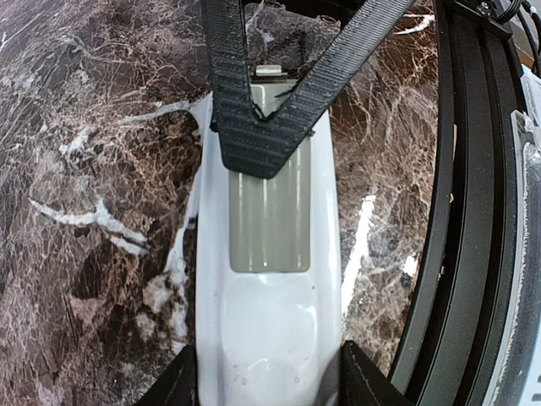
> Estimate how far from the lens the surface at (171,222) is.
roughly 111 mm
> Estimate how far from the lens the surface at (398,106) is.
roughly 131 mm
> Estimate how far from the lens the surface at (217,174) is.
roughly 102 mm
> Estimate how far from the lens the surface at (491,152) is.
roughly 125 mm
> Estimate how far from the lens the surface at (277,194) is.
roughly 81 mm
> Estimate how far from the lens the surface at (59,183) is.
roughly 115 mm
